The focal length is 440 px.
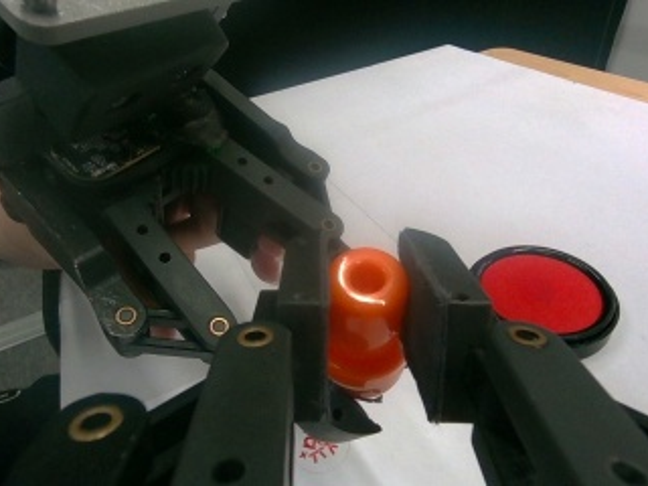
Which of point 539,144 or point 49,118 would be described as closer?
point 49,118

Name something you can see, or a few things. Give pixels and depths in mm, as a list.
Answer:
- stamp (363, 316): 88 mm

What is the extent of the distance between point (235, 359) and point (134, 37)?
0.241ft

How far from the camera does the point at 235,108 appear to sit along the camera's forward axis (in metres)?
0.142

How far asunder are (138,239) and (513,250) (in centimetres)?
19.6

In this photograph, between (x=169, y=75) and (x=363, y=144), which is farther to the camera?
(x=363, y=144)

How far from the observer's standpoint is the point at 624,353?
197mm

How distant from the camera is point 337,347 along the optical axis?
0.090 meters

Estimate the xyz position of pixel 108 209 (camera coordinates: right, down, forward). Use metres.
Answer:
(-0.057, -0.009, 0.116)

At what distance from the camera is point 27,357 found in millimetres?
1139

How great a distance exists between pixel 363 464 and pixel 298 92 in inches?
16.52

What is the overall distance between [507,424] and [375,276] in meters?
0.038

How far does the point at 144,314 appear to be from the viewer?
0.352ft

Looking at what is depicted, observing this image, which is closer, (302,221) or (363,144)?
(302,221)

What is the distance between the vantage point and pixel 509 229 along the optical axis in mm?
275

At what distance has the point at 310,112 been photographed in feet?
1.487

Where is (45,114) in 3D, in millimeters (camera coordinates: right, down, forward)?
(-67, -31, 105)

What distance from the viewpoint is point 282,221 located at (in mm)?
140
